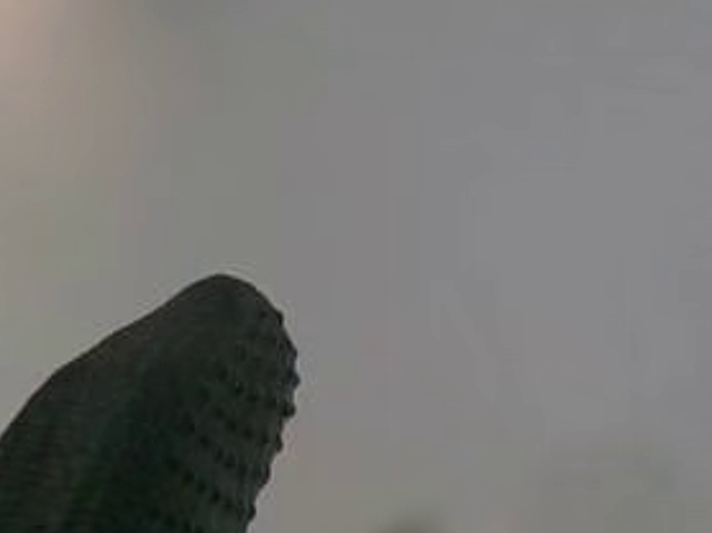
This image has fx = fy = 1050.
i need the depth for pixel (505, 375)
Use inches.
6.9 inches
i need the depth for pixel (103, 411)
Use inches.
2.9 inches
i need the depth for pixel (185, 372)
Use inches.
3.2 inches
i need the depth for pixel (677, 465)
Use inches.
5.7 inches
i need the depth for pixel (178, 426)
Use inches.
3.0 inches
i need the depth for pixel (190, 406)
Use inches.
3.2 inches
